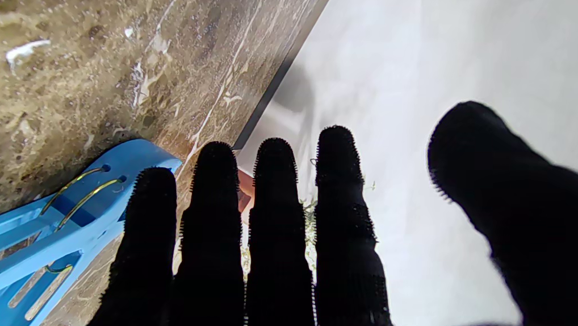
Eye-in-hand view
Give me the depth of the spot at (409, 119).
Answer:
about 55.6 centimeters
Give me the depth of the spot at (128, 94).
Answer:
about 16.5 centimeters
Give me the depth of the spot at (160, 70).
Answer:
about 18.1 centimeters
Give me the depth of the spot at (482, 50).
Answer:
about 52.6 centimeters
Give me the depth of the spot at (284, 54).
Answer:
about 46.5 centimeters
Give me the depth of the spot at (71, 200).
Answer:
about 15.1 centimeters
